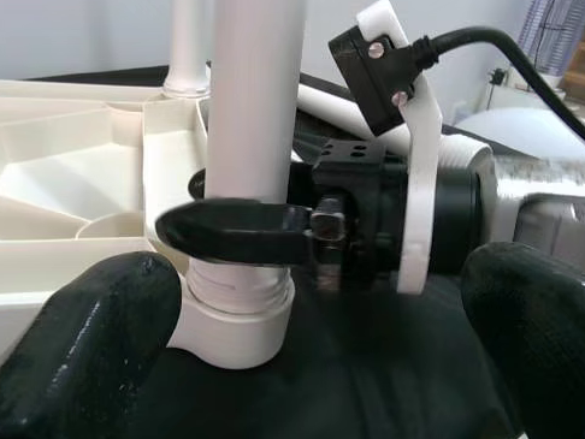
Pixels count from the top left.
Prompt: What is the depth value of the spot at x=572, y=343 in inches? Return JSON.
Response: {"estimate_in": 2.7}

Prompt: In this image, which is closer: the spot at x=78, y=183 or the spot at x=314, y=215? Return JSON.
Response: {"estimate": "spot at x=314, y=215"}

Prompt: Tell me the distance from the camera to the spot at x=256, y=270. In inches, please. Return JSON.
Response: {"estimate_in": 8.0}

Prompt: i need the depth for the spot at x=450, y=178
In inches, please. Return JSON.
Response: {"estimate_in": 7.7}

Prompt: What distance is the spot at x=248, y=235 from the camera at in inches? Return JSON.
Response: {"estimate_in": 6.8}

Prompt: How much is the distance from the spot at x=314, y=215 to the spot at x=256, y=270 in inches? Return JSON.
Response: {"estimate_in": 1.7}

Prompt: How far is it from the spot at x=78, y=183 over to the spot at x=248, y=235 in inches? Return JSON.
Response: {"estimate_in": 8.8}

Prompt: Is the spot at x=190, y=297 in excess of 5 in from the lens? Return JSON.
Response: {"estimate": true}

